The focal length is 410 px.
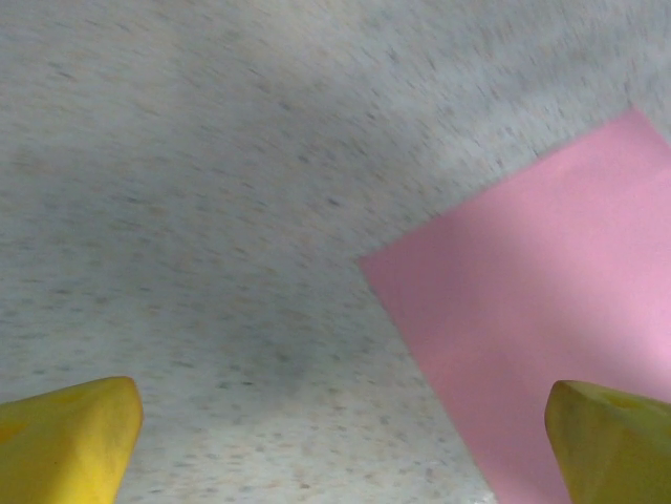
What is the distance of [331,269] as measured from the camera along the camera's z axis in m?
0.22

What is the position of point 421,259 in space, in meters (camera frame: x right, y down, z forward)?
(0.046, 0.005, 0.219)

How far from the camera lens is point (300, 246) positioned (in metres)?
0.22

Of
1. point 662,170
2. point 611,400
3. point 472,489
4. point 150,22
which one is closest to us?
point 611,400

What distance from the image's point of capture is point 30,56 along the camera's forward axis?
249 millimetres

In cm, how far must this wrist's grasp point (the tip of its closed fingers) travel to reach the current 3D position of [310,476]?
12.3

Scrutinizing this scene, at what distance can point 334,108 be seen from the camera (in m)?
0.24

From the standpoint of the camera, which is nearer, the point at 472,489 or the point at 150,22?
the point at 472,489

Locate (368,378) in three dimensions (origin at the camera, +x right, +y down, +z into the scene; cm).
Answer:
(1.7, 6.3, 20.4)

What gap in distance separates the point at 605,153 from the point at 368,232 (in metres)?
0.15

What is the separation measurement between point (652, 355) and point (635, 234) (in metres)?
0.07

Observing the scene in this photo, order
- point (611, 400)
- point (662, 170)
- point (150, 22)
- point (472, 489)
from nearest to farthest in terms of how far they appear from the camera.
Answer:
point (611, 400) < point (472, 489) < point (662, 170) < point (150, 22)

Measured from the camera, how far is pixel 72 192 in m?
0.23

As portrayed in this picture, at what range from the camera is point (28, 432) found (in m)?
0.07

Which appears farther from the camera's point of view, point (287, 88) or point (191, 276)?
point (287, 88)

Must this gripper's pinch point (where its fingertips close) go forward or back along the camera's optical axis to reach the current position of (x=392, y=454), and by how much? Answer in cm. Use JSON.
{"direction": "forward", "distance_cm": 10.2}

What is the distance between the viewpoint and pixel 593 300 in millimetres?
214

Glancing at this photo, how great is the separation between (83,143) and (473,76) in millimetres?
236

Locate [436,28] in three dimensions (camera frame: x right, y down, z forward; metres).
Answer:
(0.064, -0.141, 0.257)

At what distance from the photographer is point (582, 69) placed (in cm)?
25.1

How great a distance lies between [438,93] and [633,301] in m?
0.16

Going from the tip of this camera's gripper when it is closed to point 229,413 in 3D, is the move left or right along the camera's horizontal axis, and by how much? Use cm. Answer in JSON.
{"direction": "left", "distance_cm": 5.3}

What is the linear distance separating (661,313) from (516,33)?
0.19 metres

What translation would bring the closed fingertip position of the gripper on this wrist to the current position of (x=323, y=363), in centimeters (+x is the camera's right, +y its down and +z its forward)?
(-0.7, 2.2, 11.2)

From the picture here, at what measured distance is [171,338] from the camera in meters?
0.21

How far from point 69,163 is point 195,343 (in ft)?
0.42
